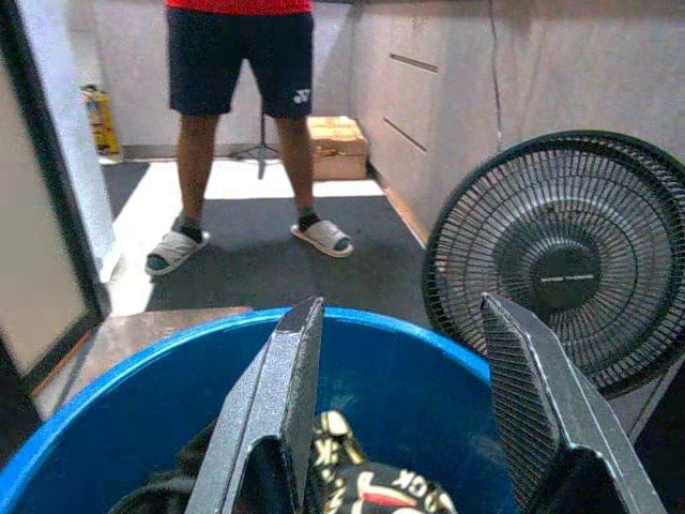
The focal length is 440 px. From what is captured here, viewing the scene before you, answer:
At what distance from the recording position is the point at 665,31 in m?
0.61

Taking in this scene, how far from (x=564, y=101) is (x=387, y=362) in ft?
2.29

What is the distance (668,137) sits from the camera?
61.6cm

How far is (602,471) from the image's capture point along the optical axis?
0.06 m

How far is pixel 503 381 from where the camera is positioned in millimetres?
91

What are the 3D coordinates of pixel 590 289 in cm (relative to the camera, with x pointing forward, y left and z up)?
(51.5, -28.7, -3.7)

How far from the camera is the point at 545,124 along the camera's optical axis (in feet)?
2.85

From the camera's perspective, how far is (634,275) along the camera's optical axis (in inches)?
20.01

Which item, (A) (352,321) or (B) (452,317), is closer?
(A) (352,321)

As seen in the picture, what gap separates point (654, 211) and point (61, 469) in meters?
0.58

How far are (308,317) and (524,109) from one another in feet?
3.20

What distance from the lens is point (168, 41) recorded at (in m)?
1.14

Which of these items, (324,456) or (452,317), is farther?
(452,317)

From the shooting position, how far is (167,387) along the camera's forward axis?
302 mm

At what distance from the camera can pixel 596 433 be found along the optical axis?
66 mm

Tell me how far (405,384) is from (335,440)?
2.97 inches

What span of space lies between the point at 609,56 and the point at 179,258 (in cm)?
116.7

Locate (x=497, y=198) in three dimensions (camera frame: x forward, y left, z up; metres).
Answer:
(0.511, -0.176, 0.070)

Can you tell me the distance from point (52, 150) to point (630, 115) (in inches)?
42.44

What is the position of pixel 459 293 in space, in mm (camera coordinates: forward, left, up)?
(537, -138, -44)

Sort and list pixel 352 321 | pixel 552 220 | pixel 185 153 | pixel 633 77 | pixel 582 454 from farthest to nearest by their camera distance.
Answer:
pixel 185 153
pixel 633 77
pixel 552 220
pixel 352 321
pixel 582 454

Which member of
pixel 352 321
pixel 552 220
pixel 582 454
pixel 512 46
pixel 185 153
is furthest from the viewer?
pixel 185 153

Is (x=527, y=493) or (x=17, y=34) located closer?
(x=527, y=493)
